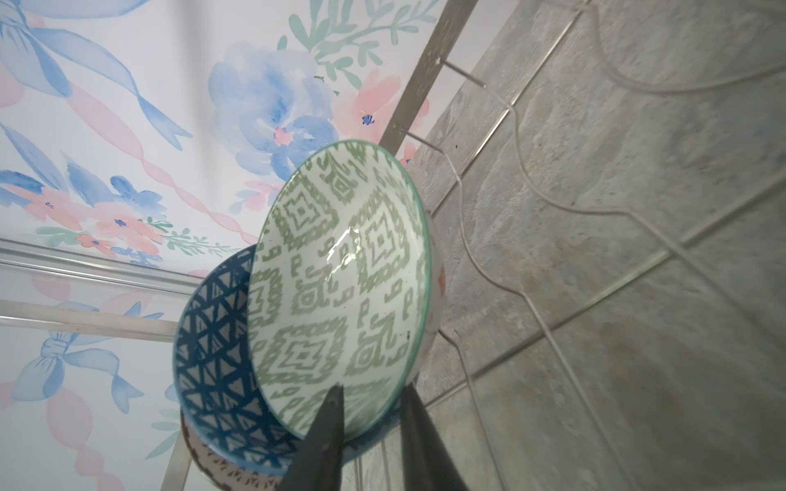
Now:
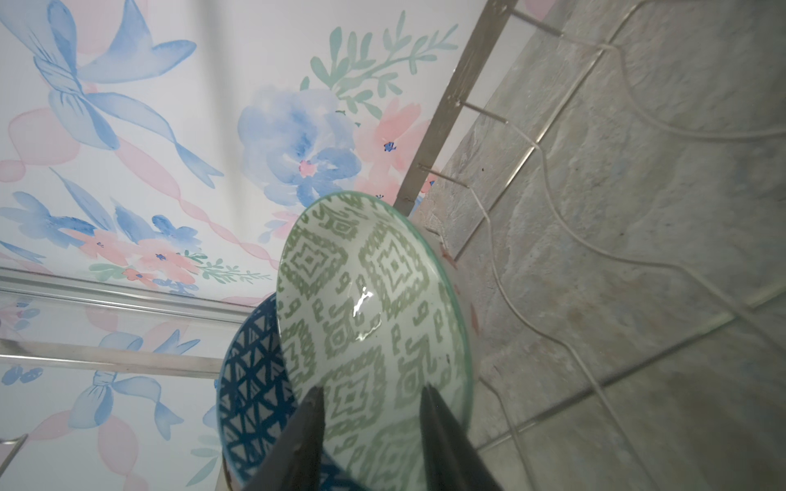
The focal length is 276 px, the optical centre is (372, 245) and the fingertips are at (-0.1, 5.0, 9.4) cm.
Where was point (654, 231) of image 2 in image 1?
[600, 199]
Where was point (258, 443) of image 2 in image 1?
[218, 396]
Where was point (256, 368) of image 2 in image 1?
[220, 324]
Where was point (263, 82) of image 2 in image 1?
[238, 38]
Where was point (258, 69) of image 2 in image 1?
[232, 21]
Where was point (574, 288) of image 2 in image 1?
[529, 254]
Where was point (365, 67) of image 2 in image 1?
[346, 31]
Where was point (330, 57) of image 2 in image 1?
[310, 17]
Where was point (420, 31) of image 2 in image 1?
out of view
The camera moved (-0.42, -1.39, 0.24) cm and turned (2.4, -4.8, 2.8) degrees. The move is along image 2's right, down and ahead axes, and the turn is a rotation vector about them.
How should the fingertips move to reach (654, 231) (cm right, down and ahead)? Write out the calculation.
Match in image 1: (600, 199)
Lens distortion: small
With the camera's turn undone = (600, 199) rotated by (-2.4, 4.8, -2.8) degrees = (637, 195)
Parallax in y = 195 - 231 = -36 px
Pixels from centre = 195 - 245 = -50 px
Depth = (focal length * move down - pixels from centre * move ahead) / parallax = (276 * (-1.39) - (-50) * 0.24) / (-36) = (-383.64 - (-12)) / (-36) = -371.64 / (-36) = 10.3 cm
Right of the camera = (x - centre x) * depth / focal length = (654 - 372) * 10.3 / 276 = 10.5 cm
Down from the camera = (y - centre y) * depth / focal length = (231 - 245) * 10.3 / 276 = -0.5 cm
Offset = (right, down, depth) - fingertips = (10.5, -0.5, 10.3) - (-0.1, 5.0, 9.4) = (10.6, -5.5, 0.9) cm
Between the fingers? no
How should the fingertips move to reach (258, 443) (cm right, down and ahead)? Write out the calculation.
Match in image 1: (218, 396)
Lens distortion: small, but non-square pixels can throw off triangulation
Depth by eye ~ 12.2 cm
Right of the camera ~ -5.0 cm
Down from the camera ~ 8.2 cm
Offset = (right, down, depth) - fingertips = (-5.0, 8.2, 12.2) - (-0.1, 5.0, 9.4) = (-4.9, 3.2, 2.8) cm
Between the fingers? no
